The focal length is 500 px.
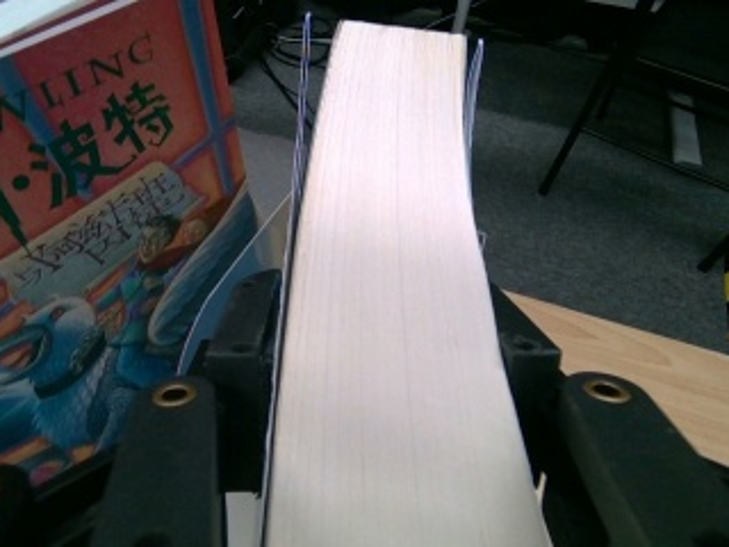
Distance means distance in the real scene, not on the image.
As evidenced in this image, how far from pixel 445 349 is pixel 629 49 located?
128.4 centimetres

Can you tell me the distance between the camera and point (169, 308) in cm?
22.0

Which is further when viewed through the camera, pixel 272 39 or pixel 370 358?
pixel 272 39

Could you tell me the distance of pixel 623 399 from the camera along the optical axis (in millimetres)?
70

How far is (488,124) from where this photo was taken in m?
1.600

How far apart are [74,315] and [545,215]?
53.02 inches

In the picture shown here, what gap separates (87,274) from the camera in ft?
0.570

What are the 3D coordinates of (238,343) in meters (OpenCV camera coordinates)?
(-0.020, 0.011, 0.075)

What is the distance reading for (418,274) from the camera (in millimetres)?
86

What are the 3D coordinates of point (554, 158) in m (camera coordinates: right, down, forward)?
(0.561, -0.341, 1.521)

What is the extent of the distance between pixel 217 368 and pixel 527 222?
1.366 metres

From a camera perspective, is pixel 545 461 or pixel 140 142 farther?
pixel 140 142

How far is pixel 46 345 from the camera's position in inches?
6.64

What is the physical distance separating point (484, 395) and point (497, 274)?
1.205 m

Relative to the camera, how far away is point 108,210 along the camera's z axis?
6.67 inches

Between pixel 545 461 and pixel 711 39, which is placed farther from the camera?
pixel 711 39

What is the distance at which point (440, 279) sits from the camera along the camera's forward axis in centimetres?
8.5

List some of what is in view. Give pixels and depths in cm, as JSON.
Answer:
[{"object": "red-covered illustrated book", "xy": [30, 229], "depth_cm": 14.8}]
